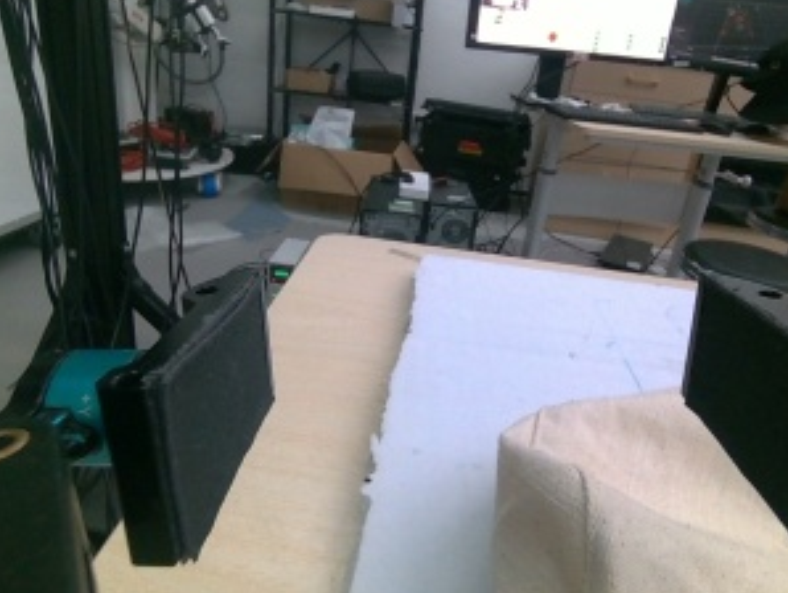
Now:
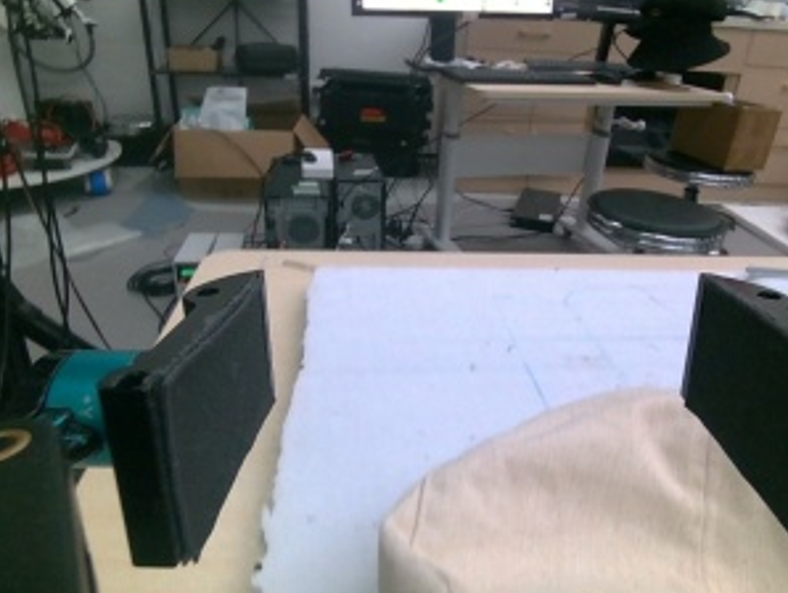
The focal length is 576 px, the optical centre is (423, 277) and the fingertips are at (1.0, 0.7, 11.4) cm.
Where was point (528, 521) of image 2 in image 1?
[635, 465]
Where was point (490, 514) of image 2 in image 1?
[600, 450]
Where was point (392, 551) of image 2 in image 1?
[514, 452]
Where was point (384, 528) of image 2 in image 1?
[504, 436]
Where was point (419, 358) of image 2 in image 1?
[520, 340]
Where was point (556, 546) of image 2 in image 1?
[662, 494]
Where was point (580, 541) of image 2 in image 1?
[685, 495]
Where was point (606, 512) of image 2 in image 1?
[712, 475]
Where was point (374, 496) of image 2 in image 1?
[475, 442]
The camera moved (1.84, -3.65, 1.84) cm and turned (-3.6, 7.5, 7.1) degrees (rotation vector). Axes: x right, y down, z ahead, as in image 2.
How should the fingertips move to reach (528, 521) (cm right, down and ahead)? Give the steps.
In image 1: (635, 465)
Lens distortion: small
Corrected for the turn = (635, 465) rotated by (3.6, -7.5, -7.1) degrees = (568, 398)
Shift in y = 398 - 521 = -123 px
Pixels from centre = 398 - 277 = 121 px
Depth = (focal length * move down - pixels from centre * move ahead) / shift = (576 * (-3.65) - 121 * 1.84) / (-123) = (-2102.4 - 222.64) / (-123) = -2325.04 / (-123) = 18.9 cm
Right of the camera = (x - centre x) * depth / focal length = (528 - 423) * 18.9 / 576 = 3.4 cm
Down from the camera = (y - centre y) * depth / focal length = (521 - 277) * 18.9 / 576 = 8.0 cm
Offset = (right, down, depth) - fingertips = (3.4, 8.0, 18.9) - (1.0, 0.7, 11.4) = (2.4, 7.3, 7.5) cm
Would the fingertips close on that exact spot? no
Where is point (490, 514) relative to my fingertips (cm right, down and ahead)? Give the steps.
In image 1: (600, 450)
Lens distortion: small
Corrected for the turn = (600, 450) rotated by (3.6, -7.5, -7.1) degrees = (535, 389)
Shift in y = 389 - 514 = -125 px
Pixels from centre = 389 - 277 = 112 px
Depth = (focal length * move down - pixels from centre * move ahead) / shift = (576 * (-3.65) - 112 * 1.84) / (-125) = (-2102.4 - 206.08) / (-125) = -2308.48 / (-125) = 18.5 cm
Right of the camera = (x - centre x) * depth / focal length = (490 - 423) * 18.5 / 576 = 2.2 cm
Down from the camera = (y - centre y) * depth / focal length = (514 - 277) * 18.5 / 576 = 7.6 cm
Offset = (right, down, depth) - fingertips = (2.2, 7.6, 18.5) - (1.0, 0.7, 11.4) = (1.2, 6.9, 7.1) cm
Would the fingertips close on that exact spot? no
